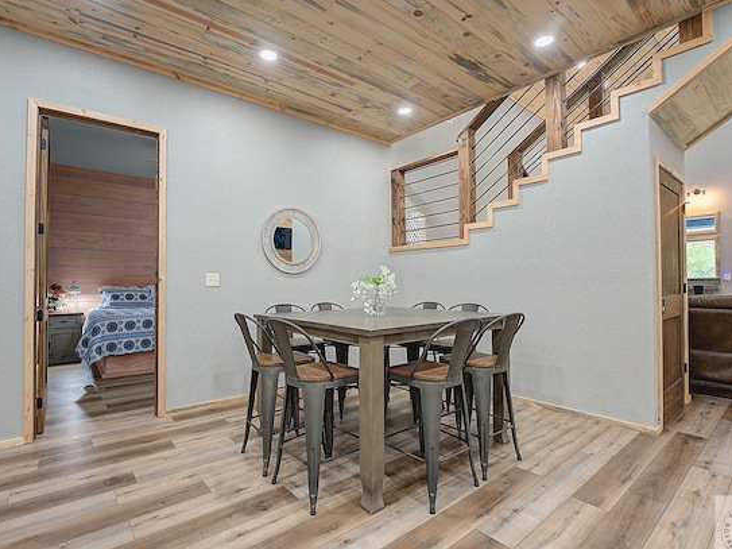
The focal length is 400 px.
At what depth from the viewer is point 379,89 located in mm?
3883

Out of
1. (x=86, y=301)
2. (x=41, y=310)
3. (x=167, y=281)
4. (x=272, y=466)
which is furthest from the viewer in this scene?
(x=86, y=301)

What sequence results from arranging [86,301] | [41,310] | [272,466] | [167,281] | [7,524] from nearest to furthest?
1. [7,524]
2. [272,466]
3. [41,310]
4. [167,281]
5. [86,301]

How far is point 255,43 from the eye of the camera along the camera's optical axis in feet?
10.2

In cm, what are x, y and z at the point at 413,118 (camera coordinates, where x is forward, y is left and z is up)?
(459, -53, 178)

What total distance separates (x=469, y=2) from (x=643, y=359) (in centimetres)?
285

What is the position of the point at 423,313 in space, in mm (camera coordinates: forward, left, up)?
(3084, -443, -300)

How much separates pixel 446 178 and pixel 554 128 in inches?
114

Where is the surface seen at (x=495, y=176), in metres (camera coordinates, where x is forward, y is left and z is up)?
(6.69, -2.14, 1.63)

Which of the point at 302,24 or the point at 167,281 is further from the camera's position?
the point at 167,281

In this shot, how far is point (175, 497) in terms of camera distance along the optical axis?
2115mm

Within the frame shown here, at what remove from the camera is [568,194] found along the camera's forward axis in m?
3.48

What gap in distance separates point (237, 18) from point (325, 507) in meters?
3.15

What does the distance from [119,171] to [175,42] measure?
419cm

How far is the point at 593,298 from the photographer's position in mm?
3324

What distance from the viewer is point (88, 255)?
20.2 ft

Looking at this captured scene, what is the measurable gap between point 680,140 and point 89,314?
6.98m

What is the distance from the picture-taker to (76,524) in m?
1.87

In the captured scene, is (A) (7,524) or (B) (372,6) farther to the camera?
(B) (372,6)

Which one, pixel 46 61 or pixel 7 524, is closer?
pixel 7 524

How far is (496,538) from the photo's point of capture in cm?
177

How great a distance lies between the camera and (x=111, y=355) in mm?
4727

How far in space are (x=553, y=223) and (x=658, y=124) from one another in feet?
3.45
